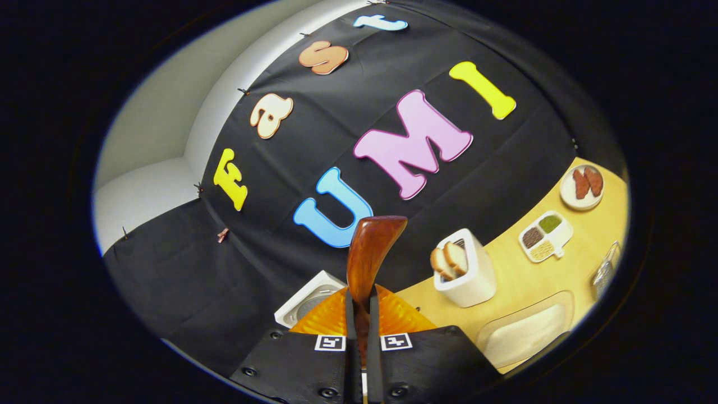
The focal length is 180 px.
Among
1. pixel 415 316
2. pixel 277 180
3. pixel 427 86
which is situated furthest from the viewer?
pixel 277 180

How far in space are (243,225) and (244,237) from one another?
0.251ft

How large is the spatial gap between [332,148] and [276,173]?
0.957 ft

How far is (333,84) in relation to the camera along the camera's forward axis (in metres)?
0.556

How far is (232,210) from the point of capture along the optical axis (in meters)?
0.784

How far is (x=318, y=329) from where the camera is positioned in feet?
0.232

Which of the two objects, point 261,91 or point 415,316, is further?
point 261,91

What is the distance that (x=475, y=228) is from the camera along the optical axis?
59.4cm

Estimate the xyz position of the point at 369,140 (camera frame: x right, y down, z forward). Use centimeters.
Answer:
(3.4, -26.5, 60.0)

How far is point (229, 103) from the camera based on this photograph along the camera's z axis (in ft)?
2.305

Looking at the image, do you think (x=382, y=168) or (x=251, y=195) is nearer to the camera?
(x=382, y=168)

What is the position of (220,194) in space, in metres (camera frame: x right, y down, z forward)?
(-0.779, -0.075, 0.781)

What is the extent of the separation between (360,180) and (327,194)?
0.493 ft

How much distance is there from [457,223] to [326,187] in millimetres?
533

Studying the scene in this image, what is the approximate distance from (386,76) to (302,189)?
62.7 cm

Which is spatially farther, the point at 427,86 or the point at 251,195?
the point at 251,195

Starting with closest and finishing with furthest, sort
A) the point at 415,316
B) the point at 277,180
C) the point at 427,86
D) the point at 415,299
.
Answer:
the point at 415,316, the point at 427,86, the point at 415,299, the point at 277,180

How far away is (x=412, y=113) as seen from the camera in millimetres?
529

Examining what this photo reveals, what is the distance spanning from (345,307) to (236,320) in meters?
1.342

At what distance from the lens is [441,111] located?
0.499 meters

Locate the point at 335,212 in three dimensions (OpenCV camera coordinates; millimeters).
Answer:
(-99, 28, 718)

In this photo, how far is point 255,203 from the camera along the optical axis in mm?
768

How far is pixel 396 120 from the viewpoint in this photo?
55.2 centimetres
